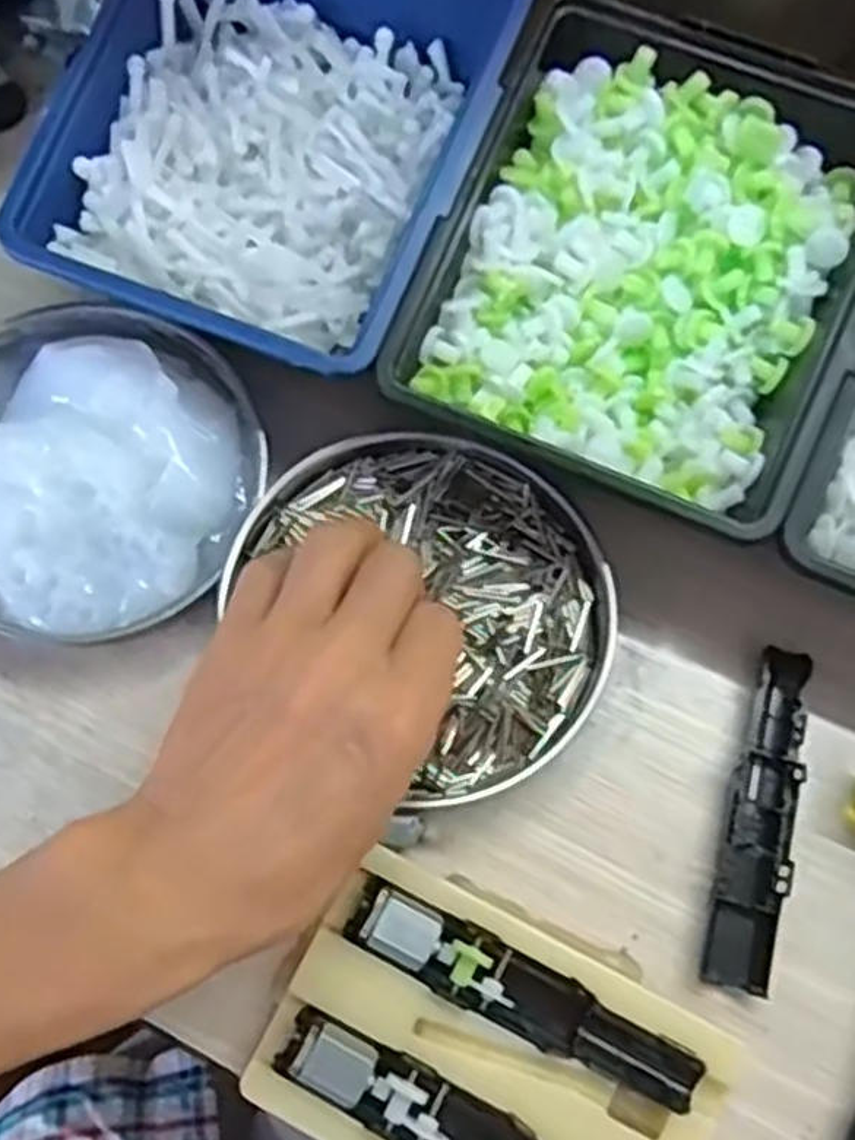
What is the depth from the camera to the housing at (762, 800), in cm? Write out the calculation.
Edges: (786, 651), (737, 989)
Physical size across the view ≈ 12.0 cm
Apparent size = √((786 − 737)² + (989 − 651)²) = 342 px
Focal length ≈ 1010 px
Depth = focal length × physical size / apparent size = 1010 × 12.0 / 342 = 35.4 cm
